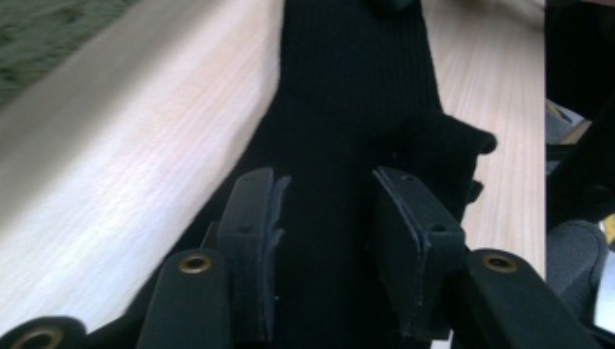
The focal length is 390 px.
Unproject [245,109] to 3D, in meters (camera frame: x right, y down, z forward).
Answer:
(-0.024, -0.025, 0.152)

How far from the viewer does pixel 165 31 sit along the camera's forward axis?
6.16 inches

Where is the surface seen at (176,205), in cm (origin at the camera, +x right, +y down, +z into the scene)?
(-4.2, 1.0, 12.3)

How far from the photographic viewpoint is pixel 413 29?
0.208m

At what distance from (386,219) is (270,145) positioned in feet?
0.199

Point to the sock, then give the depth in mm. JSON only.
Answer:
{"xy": [348, 105], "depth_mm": 167}

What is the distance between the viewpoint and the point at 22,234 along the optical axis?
0.102 metres

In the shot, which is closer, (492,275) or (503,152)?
(492,275)

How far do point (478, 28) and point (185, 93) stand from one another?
0.198 meters

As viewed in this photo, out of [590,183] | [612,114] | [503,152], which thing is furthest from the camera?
[590,183]

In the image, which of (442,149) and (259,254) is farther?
(442,149)

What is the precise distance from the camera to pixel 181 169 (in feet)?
0.424

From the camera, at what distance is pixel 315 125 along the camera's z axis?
0.153 metres

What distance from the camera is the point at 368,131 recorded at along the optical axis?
0.163 meters

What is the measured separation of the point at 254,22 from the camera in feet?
0.586

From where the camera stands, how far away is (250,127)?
146 mm

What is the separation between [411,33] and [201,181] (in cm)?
13.9

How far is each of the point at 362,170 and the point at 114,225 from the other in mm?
85
